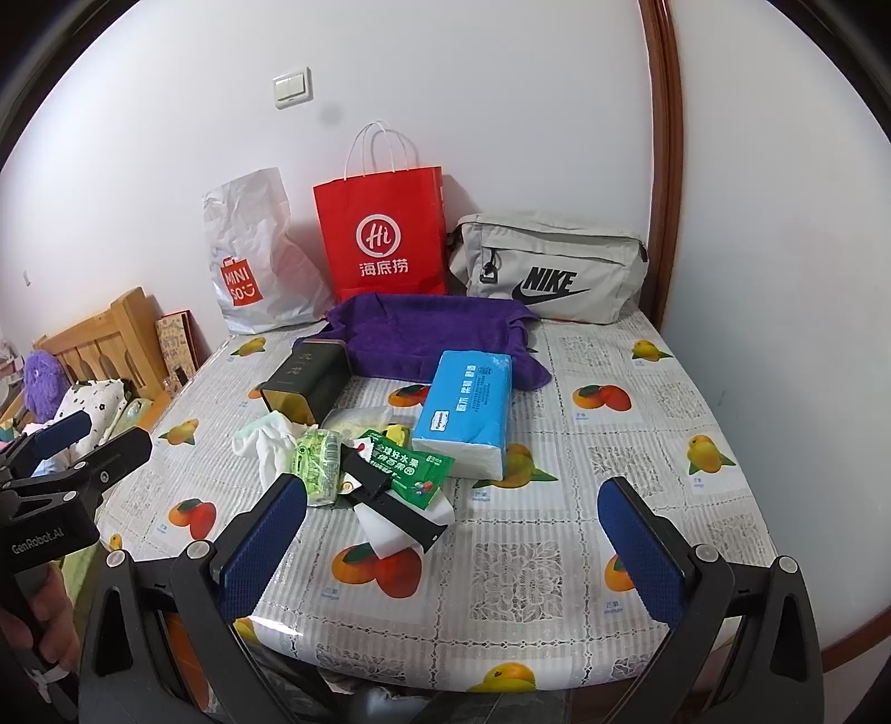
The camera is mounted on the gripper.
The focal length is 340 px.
> If someone claimed the blue tissue pack is larger than the grey Nike bag at (567, 270), would they be in error?
yes
> If the blue tissue pack rested centered on top of the white Miniso bag at (267, 285), would it hide the white Miniso bag at (267, 285) from a camera looking straight down?
no
> After a pan to centre the white Miniso bag at (267, 285) that stops halfway, on which side of centre does the white Miniso bag at (267, 285) remain, right or left?
left
